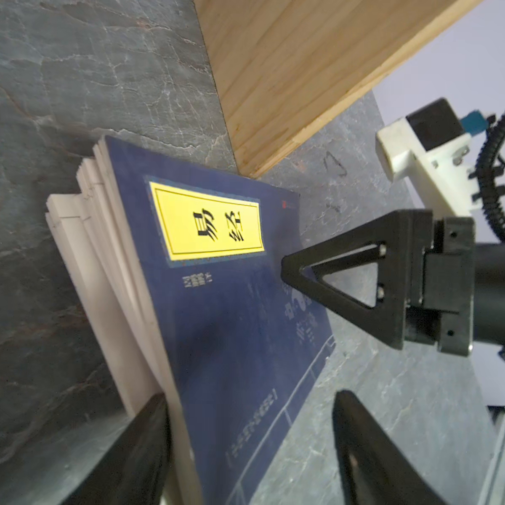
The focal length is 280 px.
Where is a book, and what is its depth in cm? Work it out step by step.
Location: (174, 235)
Endpoints: (148, 151), (275, 453)
Size in the image = √((275 - 148)² + (453 - 151)²) = 328 px
True size ≈ 13.1 cm
Depth = focal length · true size / size in the image = 280 · 13.1 / 328 = 11.2 cm
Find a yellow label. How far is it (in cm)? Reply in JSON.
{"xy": [210, 227], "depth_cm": 13.5}
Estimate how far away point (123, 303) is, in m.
0.10
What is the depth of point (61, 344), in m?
0.13
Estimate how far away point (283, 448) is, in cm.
19.1
